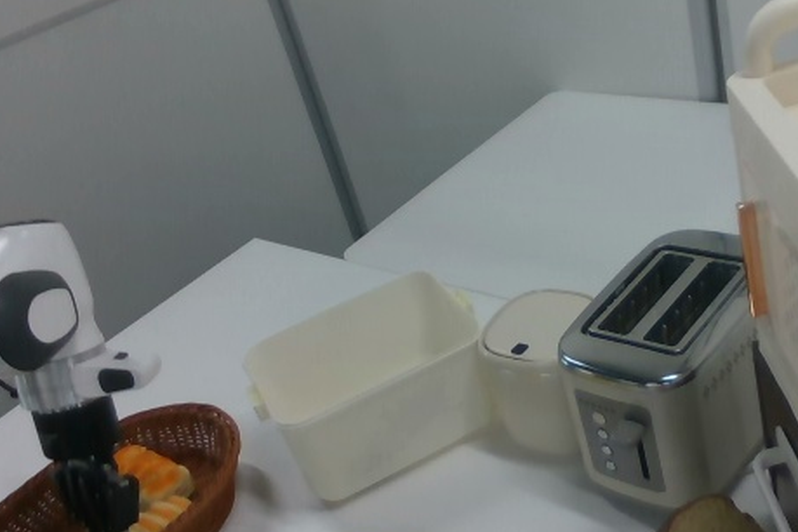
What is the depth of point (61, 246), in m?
1.008
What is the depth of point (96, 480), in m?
1.048
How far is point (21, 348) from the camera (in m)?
0.917
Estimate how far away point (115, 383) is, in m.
1.027
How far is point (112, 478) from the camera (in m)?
1.040
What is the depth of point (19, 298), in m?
0.919
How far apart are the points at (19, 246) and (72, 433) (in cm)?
19.1
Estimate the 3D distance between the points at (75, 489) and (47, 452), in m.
0.057
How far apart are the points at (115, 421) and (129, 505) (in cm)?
8.5
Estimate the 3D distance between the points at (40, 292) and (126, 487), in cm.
21.9
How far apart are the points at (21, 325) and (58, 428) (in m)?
0.152
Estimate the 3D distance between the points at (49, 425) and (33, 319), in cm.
15.0
